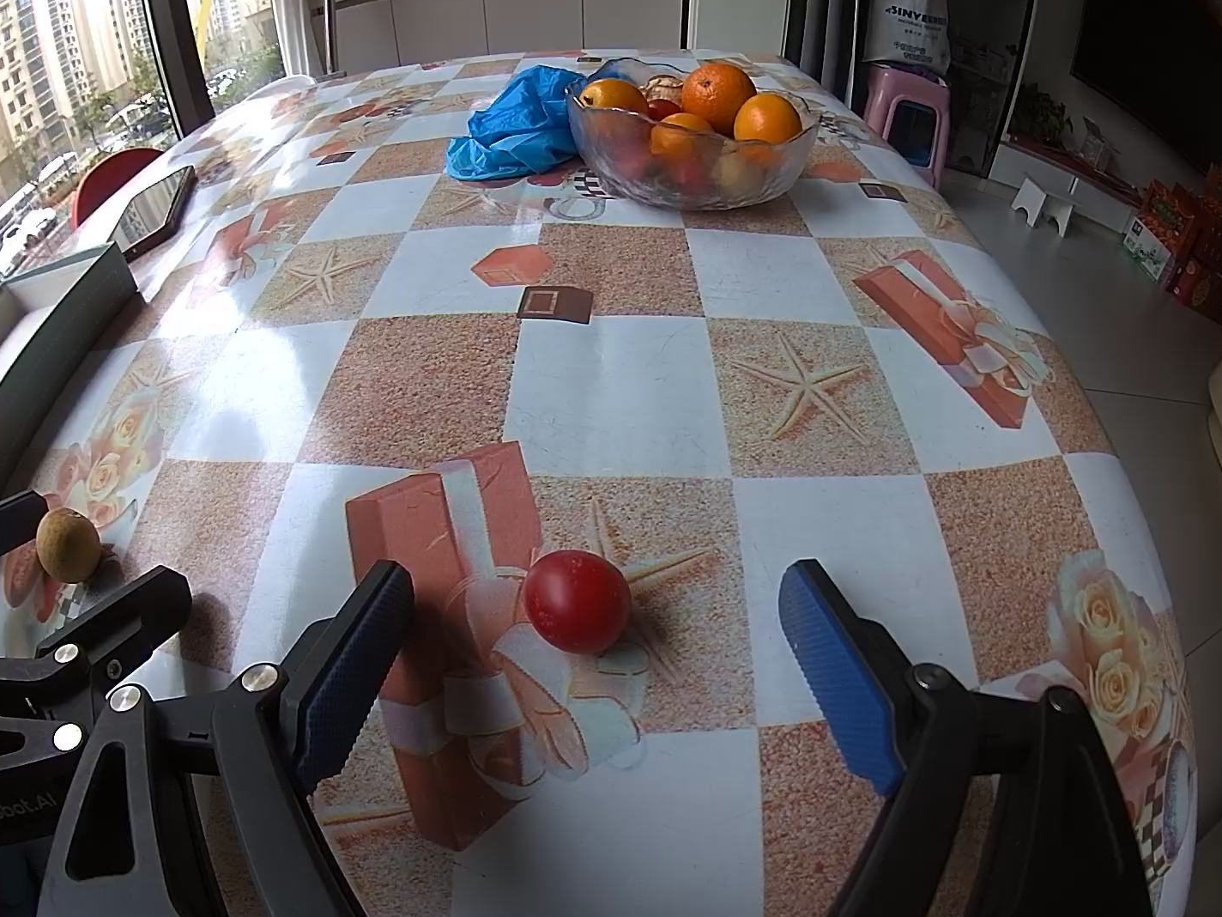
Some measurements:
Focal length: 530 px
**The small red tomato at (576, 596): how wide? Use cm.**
2.2 cm.

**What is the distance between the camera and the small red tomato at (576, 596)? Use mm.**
100 mm.

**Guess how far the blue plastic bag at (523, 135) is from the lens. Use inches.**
9.7 in.

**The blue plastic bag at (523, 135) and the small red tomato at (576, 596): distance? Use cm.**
24.1 cm.

